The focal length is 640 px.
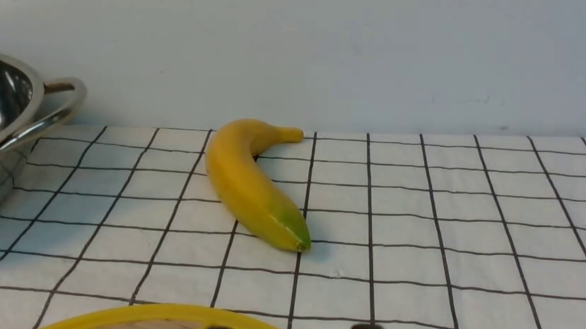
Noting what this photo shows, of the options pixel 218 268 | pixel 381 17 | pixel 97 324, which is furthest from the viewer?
pixel 381 17

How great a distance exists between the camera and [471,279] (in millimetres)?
400

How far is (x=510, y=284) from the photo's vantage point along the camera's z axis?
399mm

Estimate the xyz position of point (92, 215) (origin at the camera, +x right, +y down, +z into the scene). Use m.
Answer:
(-0.145, 0.037, 0.457)

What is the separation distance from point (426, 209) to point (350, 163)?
85mm

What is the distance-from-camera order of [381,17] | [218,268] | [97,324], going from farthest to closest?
[381,17], [218,268], [97,324]

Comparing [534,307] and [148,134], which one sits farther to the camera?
[148,134]

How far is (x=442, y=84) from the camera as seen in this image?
0.557m

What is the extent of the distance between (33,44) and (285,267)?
31.0 cm

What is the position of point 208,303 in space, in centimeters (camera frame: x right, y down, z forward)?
(-5.0, 8.3, 37.6)

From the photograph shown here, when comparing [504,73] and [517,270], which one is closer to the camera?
[517,270]

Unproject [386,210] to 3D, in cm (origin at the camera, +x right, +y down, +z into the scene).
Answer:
(6.8, 3.3, 46.9)

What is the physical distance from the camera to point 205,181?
50.0cm

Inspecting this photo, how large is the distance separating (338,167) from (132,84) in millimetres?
197

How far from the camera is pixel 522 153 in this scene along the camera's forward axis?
1.803ft

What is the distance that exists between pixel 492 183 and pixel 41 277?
1.108ft

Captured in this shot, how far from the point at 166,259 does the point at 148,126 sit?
0.202 metres

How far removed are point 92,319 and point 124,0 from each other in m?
0.287

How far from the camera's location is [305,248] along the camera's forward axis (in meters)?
0.407

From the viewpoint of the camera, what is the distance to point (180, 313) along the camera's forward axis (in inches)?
13.83

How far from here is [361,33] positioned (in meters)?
0.536

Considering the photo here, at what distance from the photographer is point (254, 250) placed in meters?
0.424

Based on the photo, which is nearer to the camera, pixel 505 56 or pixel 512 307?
pixel 512 307
